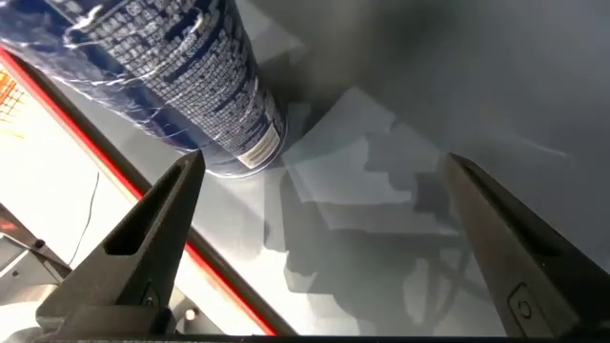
Of the surface at (598, 123) and the surface at (254, 83), the one in front from the camera's view is the surface at (254, 83).
Taking the surface at (416, 290) as the reference, the surface at (505, 29) is farther away by 1.5 in.
The surface at (270, 277) lies at roughly 7.7 in from the camera.
The surface at (598, 123) lies at a distance from the surface at (270, 277) of about 9.5 in.
The surface at (399, 249) appears at a camera distance of 7.8 in.
Relative to the camera, the surface at (454, 289) sits at a depth of 7.5 in.
